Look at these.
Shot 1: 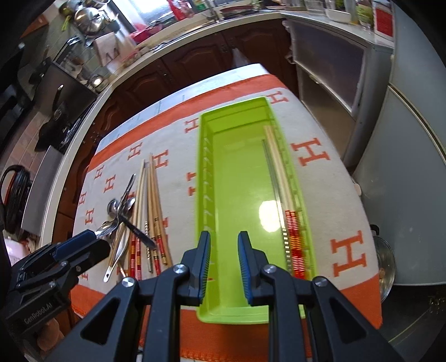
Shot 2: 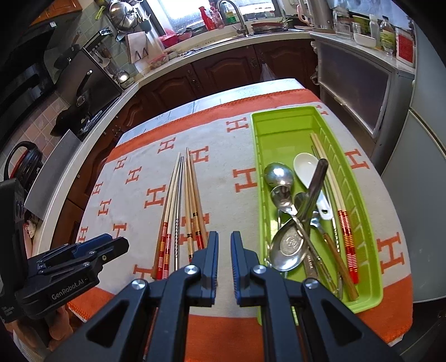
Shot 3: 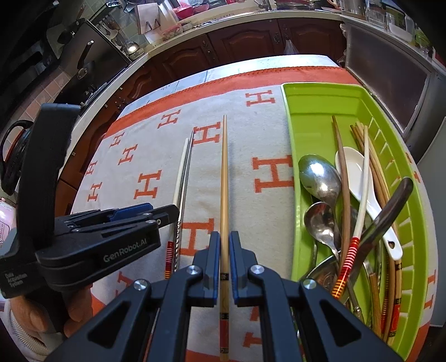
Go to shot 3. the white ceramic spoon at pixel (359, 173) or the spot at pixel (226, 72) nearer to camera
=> The white ceramic spoon at pixel (359, 173).
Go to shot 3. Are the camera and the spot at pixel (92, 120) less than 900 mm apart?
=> Yes.
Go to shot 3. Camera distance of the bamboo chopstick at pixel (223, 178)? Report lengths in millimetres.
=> Roughly 151 mm.
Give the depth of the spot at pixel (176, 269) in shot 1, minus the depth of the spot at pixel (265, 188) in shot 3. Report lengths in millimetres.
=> -92 mm.
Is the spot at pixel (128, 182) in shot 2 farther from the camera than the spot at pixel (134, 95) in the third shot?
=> No.
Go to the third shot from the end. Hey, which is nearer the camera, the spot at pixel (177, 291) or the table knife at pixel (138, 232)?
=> The spot at pixel (177, 291).
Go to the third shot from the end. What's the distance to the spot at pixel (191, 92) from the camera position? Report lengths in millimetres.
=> Roughly 429 mm.
